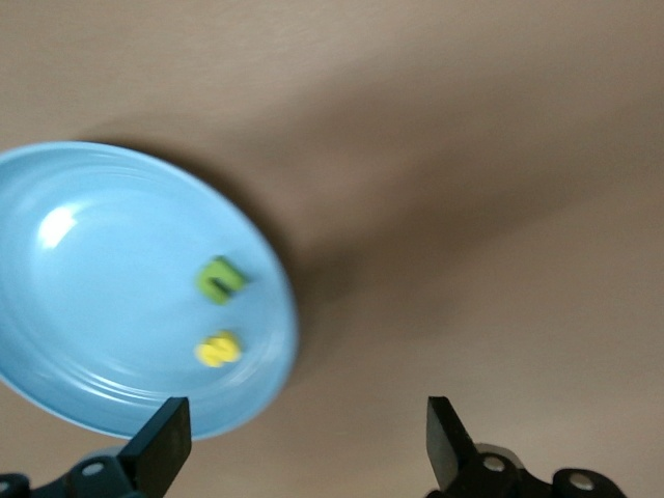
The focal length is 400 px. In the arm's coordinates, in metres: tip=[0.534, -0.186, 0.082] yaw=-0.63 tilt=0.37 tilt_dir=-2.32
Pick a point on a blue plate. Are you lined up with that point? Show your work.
Blue plate: pixel (111, 232)
Going straight down, the gripper lands at: (324, 290)
Gap right in the image: about -0.121 m
Gap up in the image: about 0.040 m
Image right, in the arm's axes = (cos(yaw), sin(yaw)) = (cos(-0.63), sin(-0.63)) = (0.808, -0.589)
Image up, in the arm's axes = (-sin(yaw), cos(yaw)) = (0.589, 0.808)
Move = gap right * image right + gap up * image up = -0.121 * (0.808, -0.589) + 0.040 * (0.589, 0.808) = (-0.074, 0.104) m
New position = tip + move = (0.534, -0.186) + (-0.074, 0.104) = (0.460, -0.082) m
Distance to move = sqrt((-0.074)^2 + 0.104^2) = 0.128 m
Lined up (within 0.02 m)? 0.128 >= 0.02, so no
